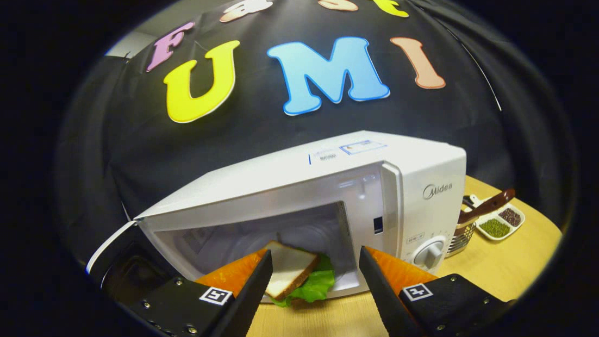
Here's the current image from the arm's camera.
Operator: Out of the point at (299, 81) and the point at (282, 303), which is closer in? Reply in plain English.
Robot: Between the point at (299, 81) and the point at (282, 303), the one more in the foreground is the point at (282, 303).
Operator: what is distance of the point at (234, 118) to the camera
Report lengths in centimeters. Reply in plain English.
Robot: From the viewpoint of this photo, the point at (234, 118) is 48.1 cm away.
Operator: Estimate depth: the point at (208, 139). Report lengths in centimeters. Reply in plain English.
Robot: The camera is separated from the point at (208, 139) by 49.2 cm.
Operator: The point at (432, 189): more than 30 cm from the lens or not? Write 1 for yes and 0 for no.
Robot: 0
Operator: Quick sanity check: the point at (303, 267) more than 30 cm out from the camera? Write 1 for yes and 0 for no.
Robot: 0
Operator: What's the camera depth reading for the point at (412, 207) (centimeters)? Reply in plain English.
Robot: Measured from the camera, the point at (412, 207) is 11.2 cm away.
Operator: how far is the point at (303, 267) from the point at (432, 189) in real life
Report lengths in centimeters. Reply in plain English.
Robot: Measured in 3D, the distance from the point at (432, 189) to the point at (303, 267) is 21.2 cm.
